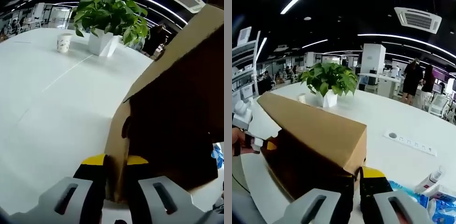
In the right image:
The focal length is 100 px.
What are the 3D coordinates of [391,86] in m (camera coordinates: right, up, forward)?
(1.480, 0.835, 2.780)

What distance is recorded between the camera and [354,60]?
558.9cm

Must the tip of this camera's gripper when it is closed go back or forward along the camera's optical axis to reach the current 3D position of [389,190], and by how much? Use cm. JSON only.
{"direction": "back", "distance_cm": 7.1}

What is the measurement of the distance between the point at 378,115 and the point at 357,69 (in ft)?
18.04

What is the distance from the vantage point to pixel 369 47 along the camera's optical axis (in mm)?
4479

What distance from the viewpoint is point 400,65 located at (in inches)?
195.20

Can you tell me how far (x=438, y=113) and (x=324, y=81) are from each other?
2.56 m

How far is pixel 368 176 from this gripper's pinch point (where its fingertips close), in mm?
48

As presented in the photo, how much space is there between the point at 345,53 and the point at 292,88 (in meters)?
5.71

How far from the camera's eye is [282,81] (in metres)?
4.58

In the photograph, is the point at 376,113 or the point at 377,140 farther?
the point at 376,113

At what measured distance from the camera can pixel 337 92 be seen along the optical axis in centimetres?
57.4

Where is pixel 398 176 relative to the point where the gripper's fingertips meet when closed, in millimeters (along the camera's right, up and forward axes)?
(143, -143, 108)

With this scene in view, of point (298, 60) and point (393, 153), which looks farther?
point (298, 60)

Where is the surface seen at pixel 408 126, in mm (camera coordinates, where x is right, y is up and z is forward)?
(378, -80, 490)

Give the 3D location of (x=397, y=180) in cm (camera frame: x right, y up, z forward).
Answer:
(15.8, -21.3, 21.7)

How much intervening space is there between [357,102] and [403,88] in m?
2.21

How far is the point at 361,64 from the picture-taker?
16.768 ft

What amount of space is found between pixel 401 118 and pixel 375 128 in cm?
24.2

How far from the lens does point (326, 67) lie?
478mm

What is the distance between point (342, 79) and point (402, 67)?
6265 mm

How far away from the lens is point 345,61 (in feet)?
19.01

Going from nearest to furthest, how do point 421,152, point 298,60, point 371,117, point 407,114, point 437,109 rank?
point 421,152, point 371,117, point 407,114, point 437,109, point 298,60

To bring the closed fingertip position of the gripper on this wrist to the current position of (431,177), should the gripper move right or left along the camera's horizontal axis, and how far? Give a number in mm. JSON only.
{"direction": "right", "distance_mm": 188}

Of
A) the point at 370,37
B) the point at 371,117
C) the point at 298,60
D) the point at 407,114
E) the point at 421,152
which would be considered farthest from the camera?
the point at 298,60

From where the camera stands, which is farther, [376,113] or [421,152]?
[376,113]

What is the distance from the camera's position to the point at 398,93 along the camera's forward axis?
2.68 metres
